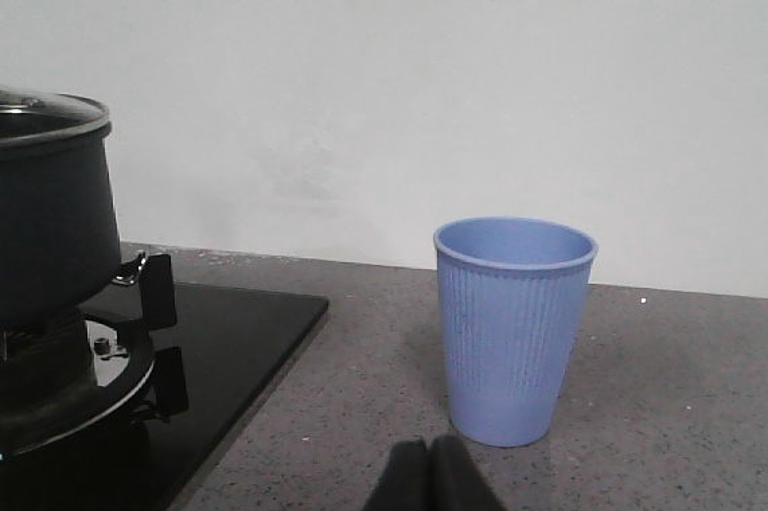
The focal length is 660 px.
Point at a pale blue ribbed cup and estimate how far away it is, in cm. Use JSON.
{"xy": [514, 330], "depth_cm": 30.6}
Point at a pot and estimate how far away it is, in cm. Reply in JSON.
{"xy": [47, 202], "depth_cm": 30.5}
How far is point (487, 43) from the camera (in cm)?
51.4
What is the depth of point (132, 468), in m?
0.32
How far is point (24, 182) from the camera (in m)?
0.29
